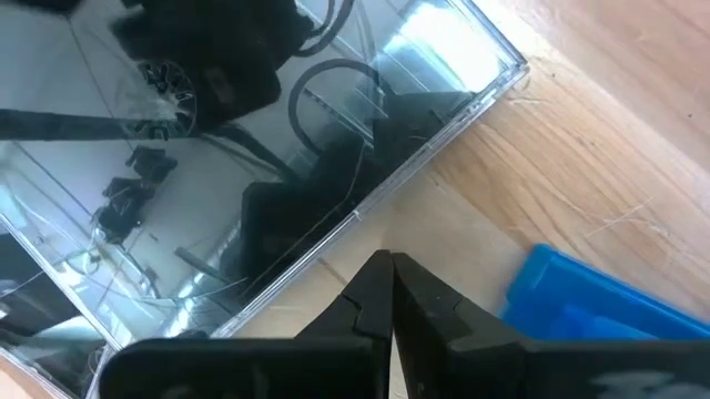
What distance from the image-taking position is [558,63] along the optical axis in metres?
0.090

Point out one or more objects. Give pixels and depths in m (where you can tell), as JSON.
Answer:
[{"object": "blue case", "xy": [600, 305], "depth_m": 0.092}, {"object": "clear grey jewel case", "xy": [277, 166]}]

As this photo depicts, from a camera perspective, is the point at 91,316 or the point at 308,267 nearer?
the point at 308,267

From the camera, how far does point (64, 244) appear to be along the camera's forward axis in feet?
0.469

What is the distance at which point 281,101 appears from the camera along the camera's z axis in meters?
0.116

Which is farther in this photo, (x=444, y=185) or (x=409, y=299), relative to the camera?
(x=444, y=185)

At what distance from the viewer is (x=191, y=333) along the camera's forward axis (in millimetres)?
138

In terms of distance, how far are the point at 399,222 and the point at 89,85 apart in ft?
0.398

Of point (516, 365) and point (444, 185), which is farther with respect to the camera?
point (444, 185)

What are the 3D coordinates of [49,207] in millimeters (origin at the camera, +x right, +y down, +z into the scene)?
(-122, 2, 142)

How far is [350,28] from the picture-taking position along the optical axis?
107 millimetres

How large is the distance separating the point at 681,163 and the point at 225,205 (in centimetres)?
13.2

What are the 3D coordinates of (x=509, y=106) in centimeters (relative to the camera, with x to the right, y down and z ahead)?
(4.1, -2.6, 9.6)

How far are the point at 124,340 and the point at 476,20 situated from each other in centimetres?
17.0

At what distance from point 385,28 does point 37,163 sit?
0.141 metres

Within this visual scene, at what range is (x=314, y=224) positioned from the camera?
0.120m

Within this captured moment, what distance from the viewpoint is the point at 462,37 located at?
10.0cm

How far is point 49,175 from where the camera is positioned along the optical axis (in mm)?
139
